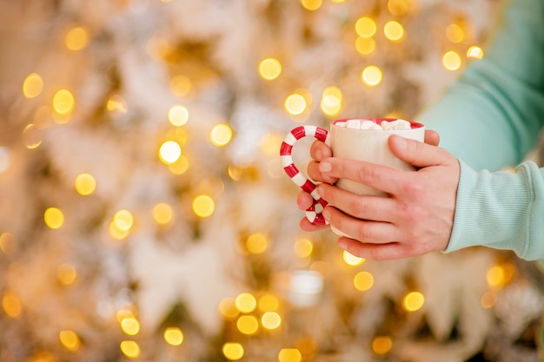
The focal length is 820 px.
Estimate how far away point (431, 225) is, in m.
0.73
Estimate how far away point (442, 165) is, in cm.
73.5
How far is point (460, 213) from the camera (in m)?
0.73
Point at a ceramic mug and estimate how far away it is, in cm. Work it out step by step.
Location: (349, 149)
Edges: (288, 175), (422, 125)
Apparent size = √((422 - 288)² + (175 - 125)²) = 143 px
Real size ≈ 12.8 cm
Distance = focal length · real size / apparent size = 820 · 12.8 / 143 = 73.4 cm
